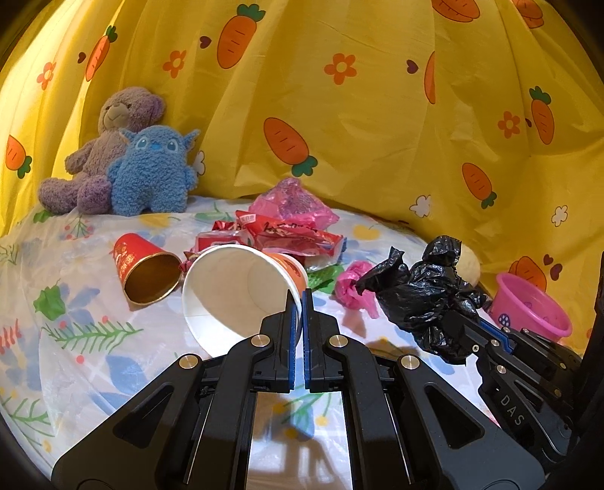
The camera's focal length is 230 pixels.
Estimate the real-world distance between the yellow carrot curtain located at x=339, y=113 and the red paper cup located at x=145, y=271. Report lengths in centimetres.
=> 48.6
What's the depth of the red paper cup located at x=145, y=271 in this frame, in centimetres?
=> 26.0
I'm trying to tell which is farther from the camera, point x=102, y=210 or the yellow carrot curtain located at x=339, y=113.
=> yellow carrot curtain located at x=339, y=113
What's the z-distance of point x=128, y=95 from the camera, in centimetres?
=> 37.4
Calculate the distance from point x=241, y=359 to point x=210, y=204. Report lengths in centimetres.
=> 46.1
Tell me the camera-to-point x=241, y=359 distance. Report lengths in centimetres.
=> 6.7
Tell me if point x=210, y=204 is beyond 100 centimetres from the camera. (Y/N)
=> N
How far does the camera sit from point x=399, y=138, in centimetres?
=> 42.1
